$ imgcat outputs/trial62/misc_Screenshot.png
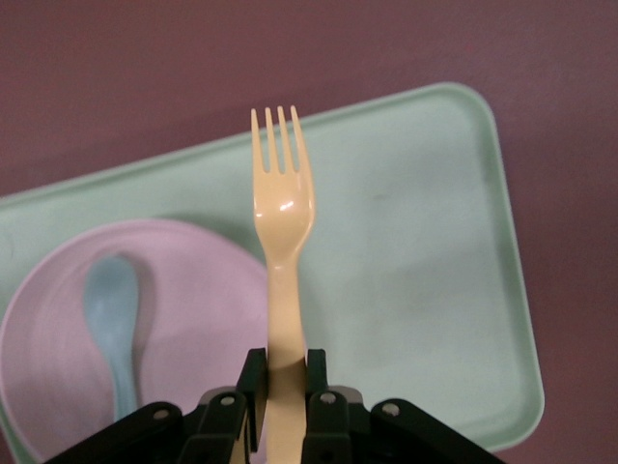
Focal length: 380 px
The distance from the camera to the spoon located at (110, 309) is 240 mm.
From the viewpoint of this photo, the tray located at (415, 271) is 261 mm away.
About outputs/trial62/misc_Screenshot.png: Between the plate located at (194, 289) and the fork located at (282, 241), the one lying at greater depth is the plate.
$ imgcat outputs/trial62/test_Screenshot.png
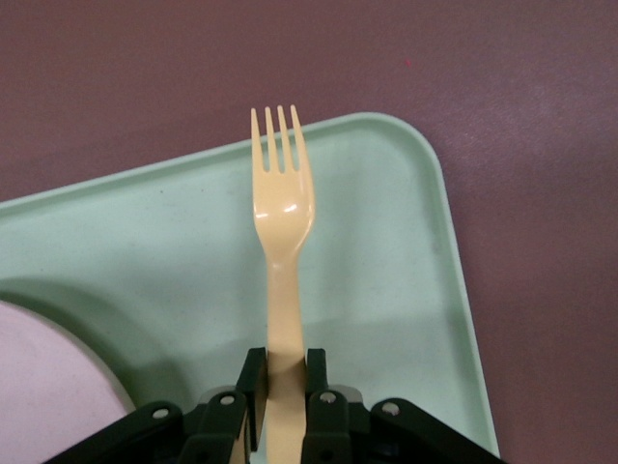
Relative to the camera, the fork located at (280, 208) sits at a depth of 148 mm.
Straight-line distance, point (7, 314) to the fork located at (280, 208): 150 mm.
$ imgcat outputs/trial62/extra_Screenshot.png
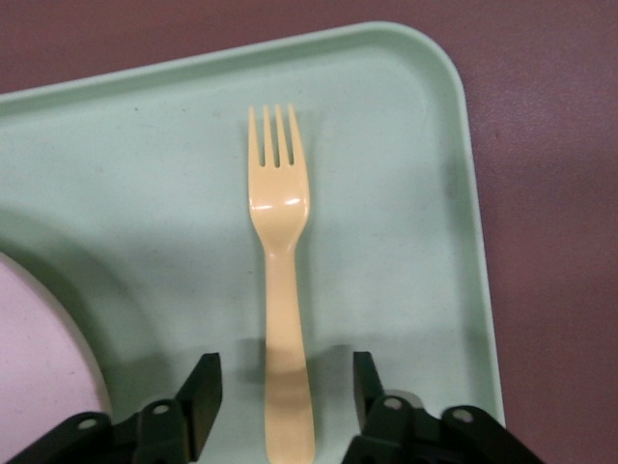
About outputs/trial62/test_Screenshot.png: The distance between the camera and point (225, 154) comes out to 176 mm.
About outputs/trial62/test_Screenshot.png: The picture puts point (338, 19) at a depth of 177 mm.
